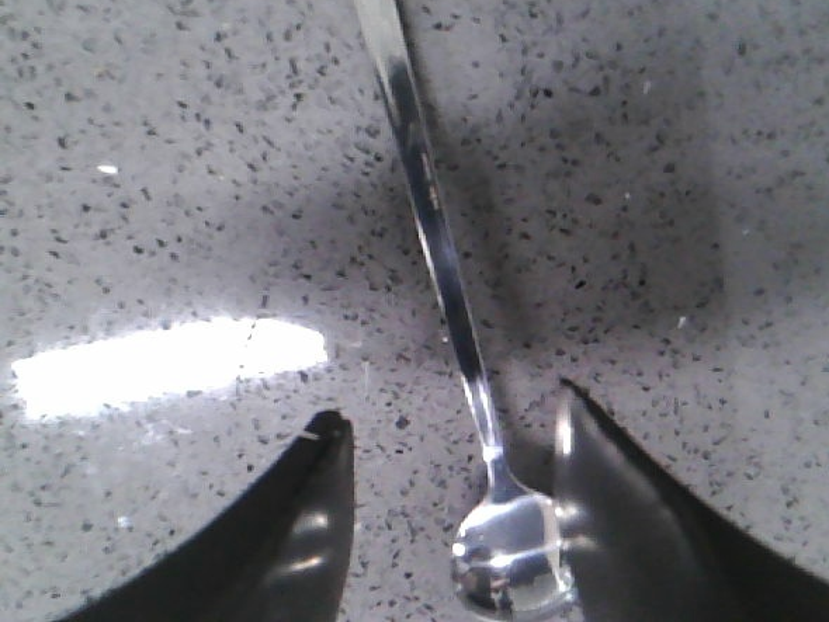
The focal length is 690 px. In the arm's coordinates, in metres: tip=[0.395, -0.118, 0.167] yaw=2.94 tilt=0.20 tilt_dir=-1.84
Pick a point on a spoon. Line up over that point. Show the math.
Spoon: at (510, 572)
Spot straight below the gripper: (457, 364)
Offset right in the picture ≈ 0.013 m
Offset up in the picture ≈ -0.057 m
Picture right, in the arm's axes = (cos(yaw), sin(yaw)) = (cos(2.94), sin(2.94)) = (-0.980, 0.200)
Picture up, in the arm's axes = (-sin(yaw), cos(yaw)) = (-0.200, -0.980)
Move = offset right · picture right + offset up · picture up = 0.013 · (-0.980, 0.200) + (-0.057) · (-0.200, -0.980) = (-0.001, 0.058) m
Goal = tip + move = (0.395, -0.118) + (-0.001, 0.058) = (0.394, -0.060) m
Distance to move = √((-0.001)² + 0.058²) = 0.058 m
Lined up before moving (within 0.02 m)? 0.058 ≥ 0.02, so no
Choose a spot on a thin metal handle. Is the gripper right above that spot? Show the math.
Thin metal handle: at (395, 70)
Spot straight below the gripper: (457, 364)
Offset right in the picture ≈ -0.012 m
Offset up in the picture ≈ 0.070 m
Picture right, in the arm's axes = (cos(yaw), sin(yaw)) = (cos(2.94), sin(2.94)) = (-0.980, 0.200)
Picture up, in the arm's axes = (-sin(yaw), cos(yaw)) = (-0.200, -0.980)
Move = offset right · picture right + offset up · picture up = -0.012 · (-0.980, 0.200) + 0.070 · (-0.200, -0.980) = (-0.002, -0.071) m
Goal = tip + move = (0.395, -0.118) + (-0.002, -0.071) = (0.393, -0.189) m
Distance to move = √((-0.002)² + (-0.071)²) = 0.071 m
Lined up (within 0.02 m)? 0.071 ≥ 0.02, so no
